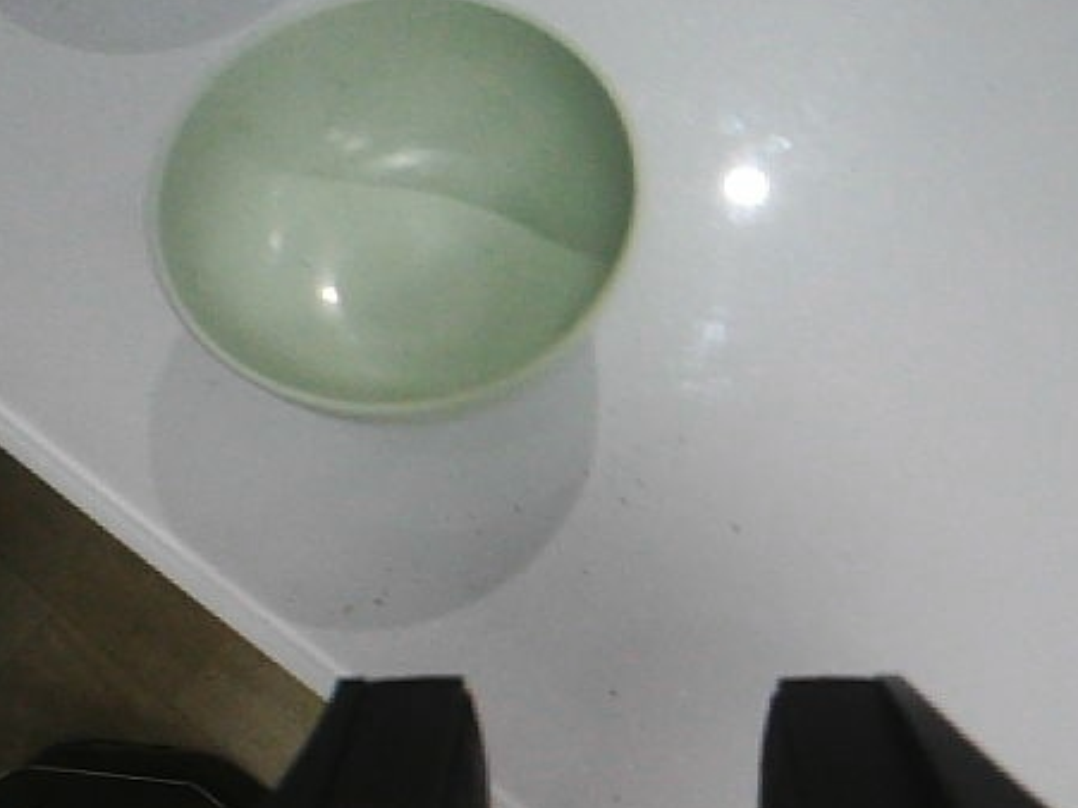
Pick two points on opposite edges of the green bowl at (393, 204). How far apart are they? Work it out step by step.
Real size: about 12.4 cm
Edges: (194, 103), (595, 304)
Apparent size = sqrt((595 - 194)^2 + (304 - 103)^2) = 449 px
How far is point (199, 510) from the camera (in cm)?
35.1
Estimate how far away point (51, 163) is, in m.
0.388
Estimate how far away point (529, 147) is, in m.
0.361
